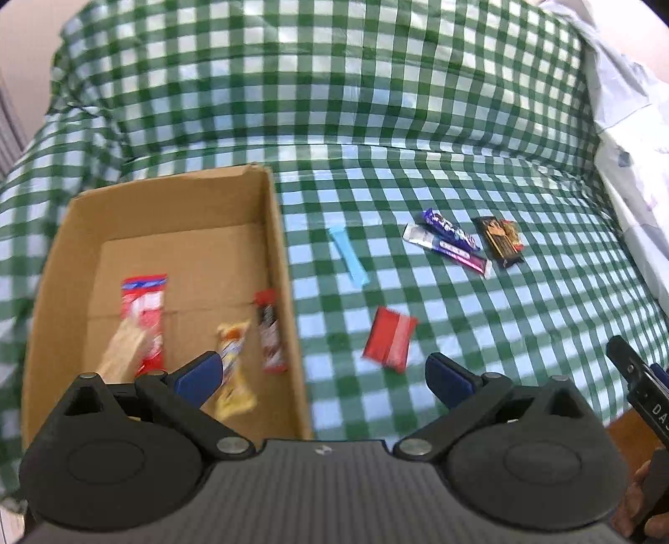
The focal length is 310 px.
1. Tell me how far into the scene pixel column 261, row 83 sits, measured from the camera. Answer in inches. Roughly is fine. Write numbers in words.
Nineteen inches.
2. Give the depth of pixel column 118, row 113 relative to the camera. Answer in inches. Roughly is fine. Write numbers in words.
Eighteen inches.
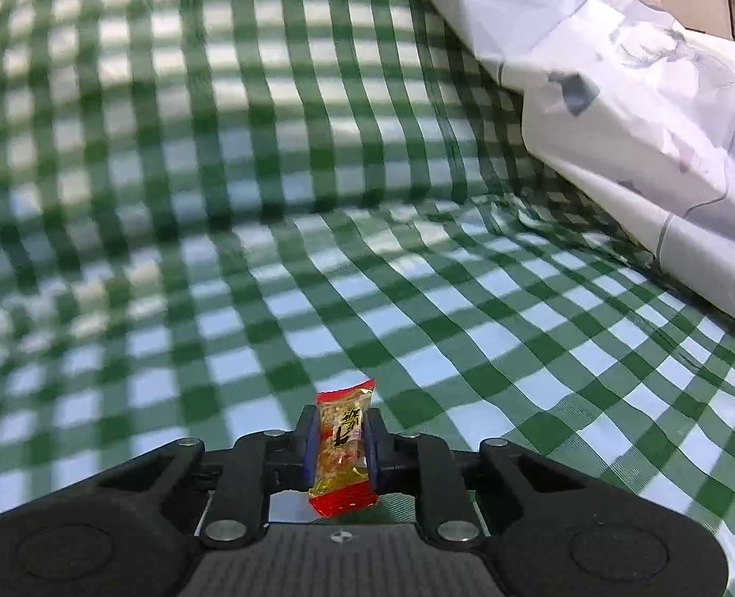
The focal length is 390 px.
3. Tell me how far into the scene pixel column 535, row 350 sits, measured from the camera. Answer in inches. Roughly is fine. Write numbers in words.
Eleven inches.
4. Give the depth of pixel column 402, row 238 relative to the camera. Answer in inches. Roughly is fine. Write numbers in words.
Seventeen inches.
